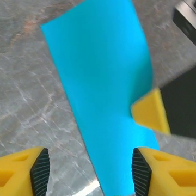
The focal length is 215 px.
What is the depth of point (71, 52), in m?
0.208
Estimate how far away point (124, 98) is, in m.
0.196
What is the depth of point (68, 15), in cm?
20.8
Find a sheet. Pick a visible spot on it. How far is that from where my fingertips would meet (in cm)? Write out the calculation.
Where the fingertips would meet: pixel (90, 156), depth ≈ 9.4 cm
Sheet: pixel (98, 87), depth ≈ 20.0 cm
Forward = object depth - fingertip depth = 20.0 - 9.4 = 10.6 cm
Right of the fingertips ≈ 0.9 cm
Down from the fingertips ≈ -2.5 cm
Distance = √(forward² + right² + down²) = √(10.6² + 0.9² + (-2.5)²) = 10.9 cm
